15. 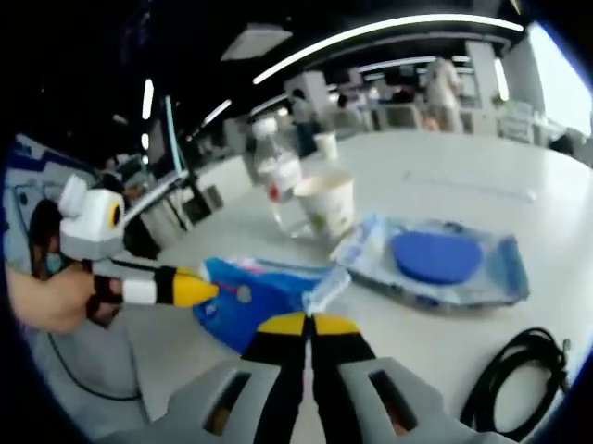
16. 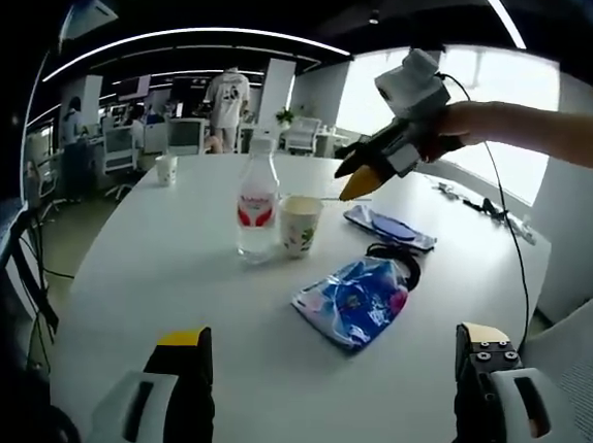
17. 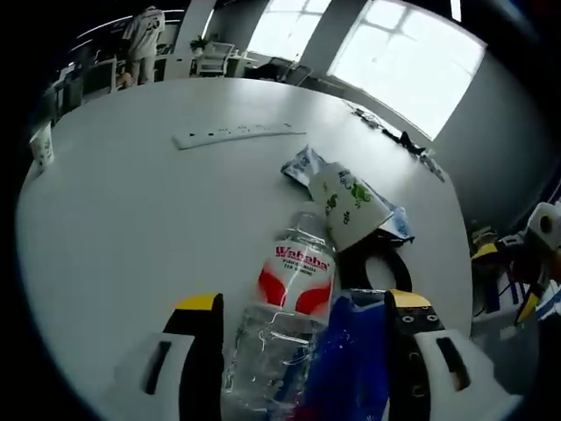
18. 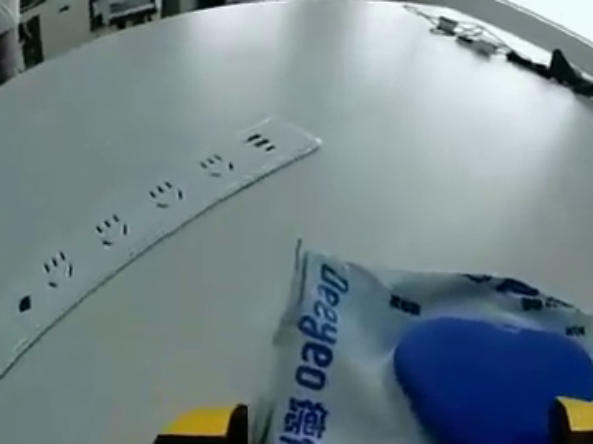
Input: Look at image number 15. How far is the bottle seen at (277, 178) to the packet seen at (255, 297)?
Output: ~154 millimeters
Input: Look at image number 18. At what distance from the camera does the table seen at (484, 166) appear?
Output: ~274 millimeters
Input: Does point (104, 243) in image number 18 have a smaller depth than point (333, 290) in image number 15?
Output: No
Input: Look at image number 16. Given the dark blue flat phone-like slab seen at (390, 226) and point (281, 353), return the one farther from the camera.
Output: The dark blue flat phone-like slab seen at (390, 226)
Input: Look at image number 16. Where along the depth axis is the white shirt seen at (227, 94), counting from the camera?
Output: ~2136 millimeters
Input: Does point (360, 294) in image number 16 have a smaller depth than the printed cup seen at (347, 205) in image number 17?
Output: No
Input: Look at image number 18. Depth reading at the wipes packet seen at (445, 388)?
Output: ~118 millimeters
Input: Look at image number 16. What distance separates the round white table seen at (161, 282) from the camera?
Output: ~252 millimeters
